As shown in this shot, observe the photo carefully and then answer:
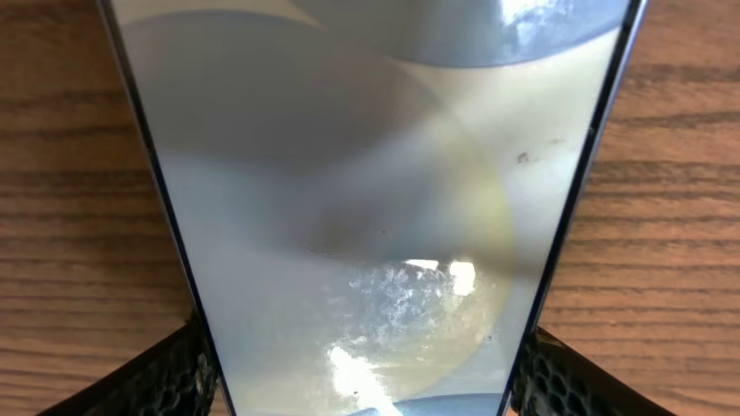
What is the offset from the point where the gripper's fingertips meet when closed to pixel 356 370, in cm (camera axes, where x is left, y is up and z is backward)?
(0.3, -1.0, -0.6)

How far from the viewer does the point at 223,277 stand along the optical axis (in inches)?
3.33

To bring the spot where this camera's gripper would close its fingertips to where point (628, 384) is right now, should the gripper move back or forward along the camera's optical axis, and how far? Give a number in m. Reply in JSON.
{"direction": "forward", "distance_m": 0.025}

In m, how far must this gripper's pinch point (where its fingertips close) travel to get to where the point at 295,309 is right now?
0.020

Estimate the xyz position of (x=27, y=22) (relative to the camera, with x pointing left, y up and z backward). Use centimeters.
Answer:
(5.6, 3.1, -6.1)

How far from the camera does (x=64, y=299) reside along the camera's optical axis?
0.092m

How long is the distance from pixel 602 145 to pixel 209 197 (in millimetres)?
81

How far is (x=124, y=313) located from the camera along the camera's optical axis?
9.5 centimetres

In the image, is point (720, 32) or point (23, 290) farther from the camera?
point (23, 290)

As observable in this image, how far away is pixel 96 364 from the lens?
0.104 m

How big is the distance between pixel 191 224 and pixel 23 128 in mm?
34

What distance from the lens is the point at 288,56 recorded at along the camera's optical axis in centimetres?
6.0

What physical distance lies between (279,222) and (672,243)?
0.310ft

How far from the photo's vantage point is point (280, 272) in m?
0.084

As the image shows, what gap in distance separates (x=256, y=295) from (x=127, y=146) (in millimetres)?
41

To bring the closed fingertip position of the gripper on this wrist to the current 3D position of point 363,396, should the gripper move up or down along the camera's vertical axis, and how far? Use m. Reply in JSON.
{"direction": "down", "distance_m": 0.019}

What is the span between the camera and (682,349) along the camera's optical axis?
0.371 feet

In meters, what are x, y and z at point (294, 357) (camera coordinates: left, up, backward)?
(0.020, -0.039, -0.099)

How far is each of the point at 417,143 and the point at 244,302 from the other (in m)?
0.055

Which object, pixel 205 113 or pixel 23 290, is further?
pixel 23 290

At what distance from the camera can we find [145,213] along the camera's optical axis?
0.264ft

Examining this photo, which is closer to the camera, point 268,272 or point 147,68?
point 147,68

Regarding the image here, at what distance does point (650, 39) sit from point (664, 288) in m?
0.067

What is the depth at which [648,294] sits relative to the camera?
100mm

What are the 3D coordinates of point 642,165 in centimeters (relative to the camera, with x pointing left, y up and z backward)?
(-5.8, 0.9, -8.0)
